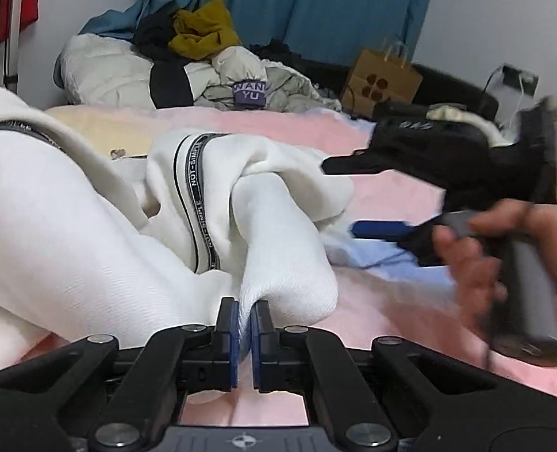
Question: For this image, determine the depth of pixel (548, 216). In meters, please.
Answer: Approx. 0.238 m

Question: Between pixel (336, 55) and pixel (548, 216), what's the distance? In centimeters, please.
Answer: Approx. 191.1 cm

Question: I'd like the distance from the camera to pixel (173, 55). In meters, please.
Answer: Approx. 1.292 m

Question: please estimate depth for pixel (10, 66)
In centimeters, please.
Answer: Approx. 115.4 cm

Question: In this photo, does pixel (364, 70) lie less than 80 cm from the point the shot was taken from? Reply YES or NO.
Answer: NO

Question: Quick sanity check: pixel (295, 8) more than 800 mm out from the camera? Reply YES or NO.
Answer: YES

